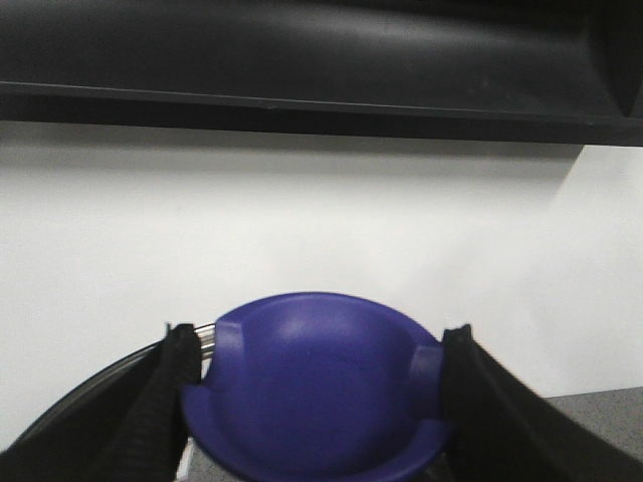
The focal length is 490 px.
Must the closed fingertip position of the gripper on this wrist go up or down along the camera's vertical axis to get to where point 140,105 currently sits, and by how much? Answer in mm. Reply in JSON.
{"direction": "up", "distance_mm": 102}

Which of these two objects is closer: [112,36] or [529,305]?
[112,36]

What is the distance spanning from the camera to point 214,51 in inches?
12.85

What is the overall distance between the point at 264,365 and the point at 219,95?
22.3 centimetres

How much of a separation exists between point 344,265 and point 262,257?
7.4 centimetres

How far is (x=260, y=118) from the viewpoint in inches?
12.47

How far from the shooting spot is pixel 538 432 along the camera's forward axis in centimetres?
7.5

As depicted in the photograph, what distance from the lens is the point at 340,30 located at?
350 millimetres

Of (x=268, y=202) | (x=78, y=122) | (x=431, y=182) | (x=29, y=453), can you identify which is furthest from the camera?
(x=431, y=182)

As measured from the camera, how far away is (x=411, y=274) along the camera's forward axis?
1.523 feet

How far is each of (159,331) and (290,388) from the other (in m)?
0.34

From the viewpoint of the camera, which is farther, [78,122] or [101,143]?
[101,143]

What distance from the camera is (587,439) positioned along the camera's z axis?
0.07 meters

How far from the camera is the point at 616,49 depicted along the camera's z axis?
0.39 meters

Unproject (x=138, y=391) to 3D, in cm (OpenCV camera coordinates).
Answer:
(-3.0, 2.7, 8.0)

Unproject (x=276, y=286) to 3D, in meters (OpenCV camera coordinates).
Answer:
(-0.040, 0.058, 0.435)

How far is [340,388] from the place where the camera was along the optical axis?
115mm

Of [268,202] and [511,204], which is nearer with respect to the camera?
[268,202]

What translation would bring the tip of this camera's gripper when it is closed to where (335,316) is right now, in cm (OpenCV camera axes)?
(0.4, -0.9, 1.0)

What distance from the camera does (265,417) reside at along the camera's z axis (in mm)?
108

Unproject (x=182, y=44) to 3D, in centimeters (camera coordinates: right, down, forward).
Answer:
(-9.0, -11.4, 32.2)

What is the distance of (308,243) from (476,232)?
6.36 inches

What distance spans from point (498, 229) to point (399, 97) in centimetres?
19.0

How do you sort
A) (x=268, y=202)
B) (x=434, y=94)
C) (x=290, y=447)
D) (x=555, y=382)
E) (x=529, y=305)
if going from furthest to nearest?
1. (x=555, y=382)
2. (x=529, y=305)
3. (x=268, y=202)
4. (x=434, y=94)
5. (x=290, y=447)

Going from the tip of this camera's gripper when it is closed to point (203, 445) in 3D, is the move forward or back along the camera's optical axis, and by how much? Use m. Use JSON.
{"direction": "back", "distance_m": 0.028}

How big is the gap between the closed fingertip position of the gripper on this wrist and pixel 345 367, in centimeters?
0.7

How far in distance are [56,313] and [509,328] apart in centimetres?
42.2
